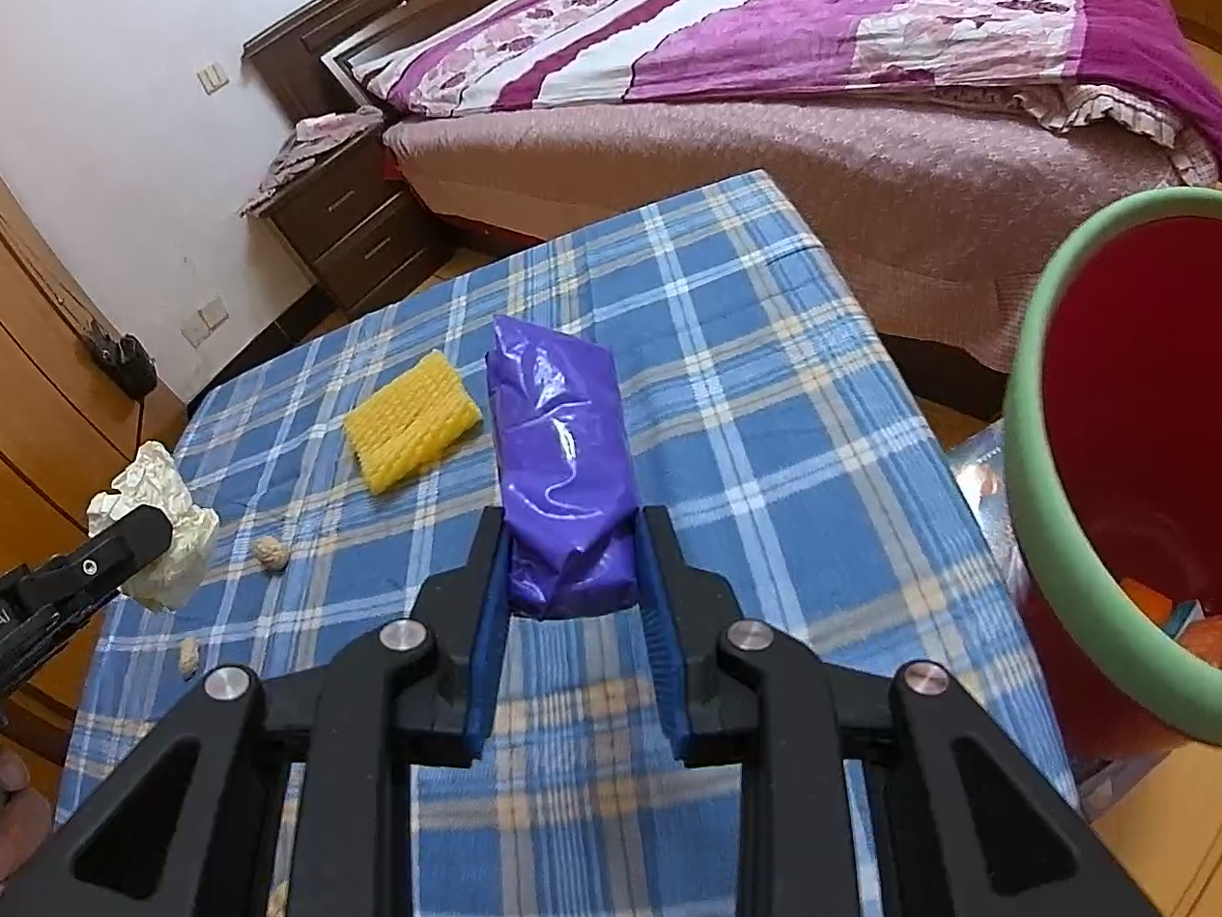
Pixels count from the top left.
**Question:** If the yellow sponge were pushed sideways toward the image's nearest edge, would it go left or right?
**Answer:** left

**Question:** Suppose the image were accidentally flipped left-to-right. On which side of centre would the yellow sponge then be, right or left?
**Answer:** right

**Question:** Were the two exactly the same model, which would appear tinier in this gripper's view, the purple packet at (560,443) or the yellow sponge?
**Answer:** the yellow sponge

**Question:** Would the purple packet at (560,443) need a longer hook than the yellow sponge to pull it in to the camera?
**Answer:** no

